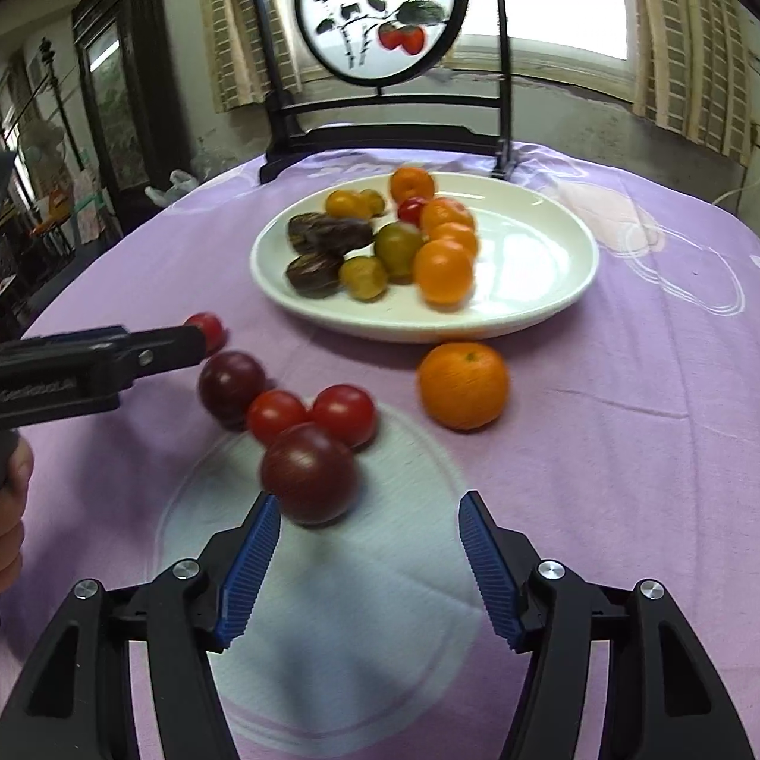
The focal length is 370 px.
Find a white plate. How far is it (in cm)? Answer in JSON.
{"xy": [540, 261], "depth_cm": 24.0}
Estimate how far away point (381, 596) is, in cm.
13.2
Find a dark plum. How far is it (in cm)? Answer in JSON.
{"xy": [230, 387], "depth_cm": 16.8}
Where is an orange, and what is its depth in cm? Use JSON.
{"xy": [463, 385], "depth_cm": 15.6}
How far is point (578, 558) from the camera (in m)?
0.128
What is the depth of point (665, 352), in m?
0.185
